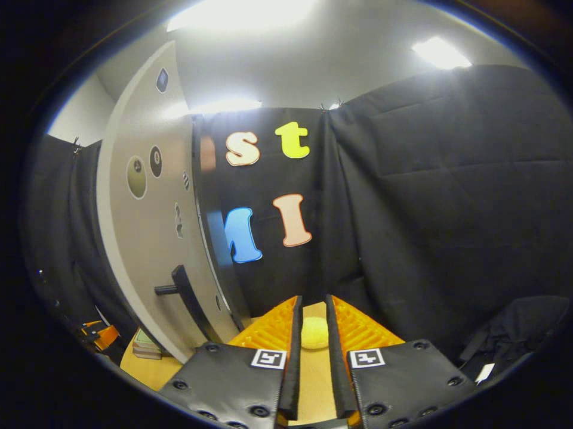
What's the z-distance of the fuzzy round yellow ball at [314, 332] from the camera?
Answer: About 0.235 meters
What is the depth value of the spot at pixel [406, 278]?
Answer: About 0.307 meters
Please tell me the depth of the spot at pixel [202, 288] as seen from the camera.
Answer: About 0.117 meters
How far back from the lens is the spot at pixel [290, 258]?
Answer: About 0.393 meters
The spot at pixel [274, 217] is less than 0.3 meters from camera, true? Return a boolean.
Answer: False
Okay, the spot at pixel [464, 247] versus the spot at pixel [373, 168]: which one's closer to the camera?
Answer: The spot at pixel [464, 247]
